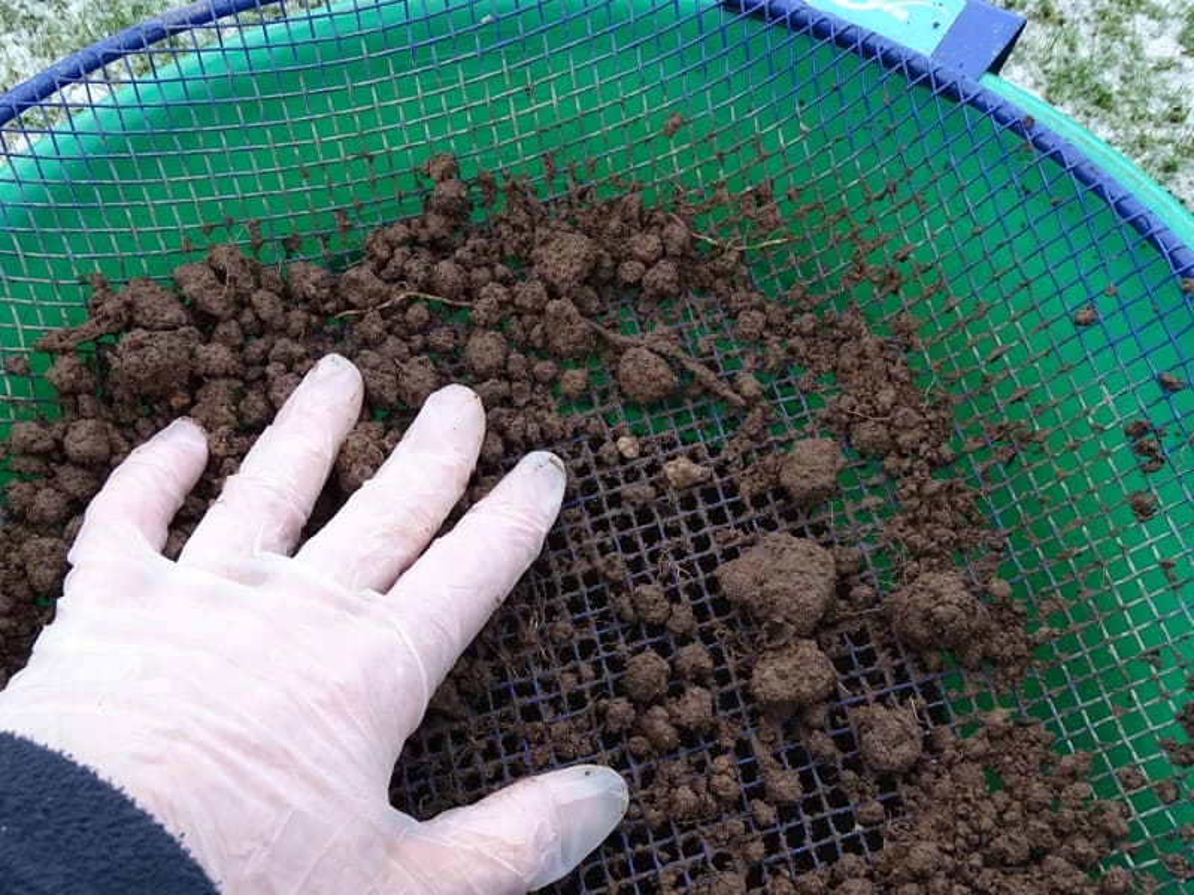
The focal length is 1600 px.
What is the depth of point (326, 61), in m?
0.550
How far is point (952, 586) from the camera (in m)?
0.514
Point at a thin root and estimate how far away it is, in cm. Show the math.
Position in the image: (679, 358)
Opposite edges: (588, 321), (745, 402)
Size in pixels = √((745 − 588)² + (402 − 321)²) = 177 px
Physical size ≈ 6.1 cm
Distance = focal length × physical size / size in pixels = 1600 × 6.1 / 177 = 55.1 cm
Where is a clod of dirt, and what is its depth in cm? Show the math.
Position in the image: (781, 582)
Opposite edges: (714, 573), (833, 588)
Size in pixels = √((833 − 714)² + (588 − 573)²) = 120 px
Physical size ≈ 3.9 cm
Distance = focal length × physical size / size in pixels = 1600 × 3.9 / 120 = 52.0 cm
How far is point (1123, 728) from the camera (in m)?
0.522
